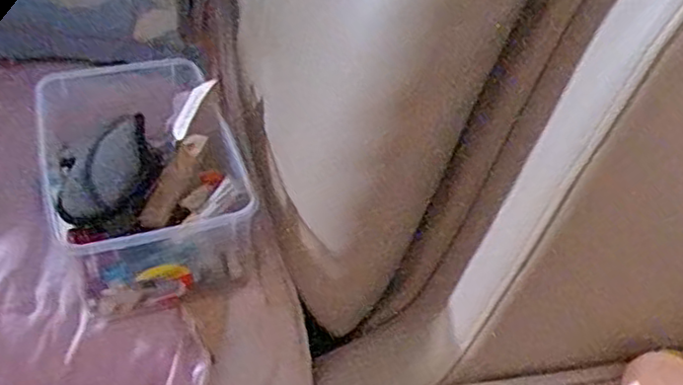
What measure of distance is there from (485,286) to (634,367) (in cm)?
13.2

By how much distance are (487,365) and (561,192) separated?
16.3 centimetres

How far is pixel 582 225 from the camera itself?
452 millimetres

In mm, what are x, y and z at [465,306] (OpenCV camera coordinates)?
(91, 84, 514)

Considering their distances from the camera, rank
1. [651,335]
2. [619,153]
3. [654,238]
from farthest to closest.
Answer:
1. [651,335]
2. [654,238]
3. [619,153]

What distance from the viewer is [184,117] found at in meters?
0.659

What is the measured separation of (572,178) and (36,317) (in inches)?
16.86

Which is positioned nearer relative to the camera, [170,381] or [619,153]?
[619,153]

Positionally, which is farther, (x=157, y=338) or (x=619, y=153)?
(x=157, y=338)

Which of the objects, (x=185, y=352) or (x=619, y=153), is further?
(x=185, y=352)

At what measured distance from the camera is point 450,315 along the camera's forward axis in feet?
1.734

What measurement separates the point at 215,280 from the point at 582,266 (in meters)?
0.297

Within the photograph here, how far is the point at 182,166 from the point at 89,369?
0.618 feet

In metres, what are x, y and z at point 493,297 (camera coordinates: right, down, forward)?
(0.106, 0.074, 0.489)

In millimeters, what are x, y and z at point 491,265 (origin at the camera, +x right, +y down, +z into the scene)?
(105, 51, 490)

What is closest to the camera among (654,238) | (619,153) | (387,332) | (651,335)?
(619,153)

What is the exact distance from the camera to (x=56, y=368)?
1.867 ft

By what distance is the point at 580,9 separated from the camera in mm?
438

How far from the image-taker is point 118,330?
57.0 cm

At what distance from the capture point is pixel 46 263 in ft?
1.858

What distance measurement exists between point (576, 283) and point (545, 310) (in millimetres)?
30

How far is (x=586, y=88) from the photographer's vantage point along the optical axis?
16.38 inches

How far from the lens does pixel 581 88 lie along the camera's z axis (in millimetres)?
417
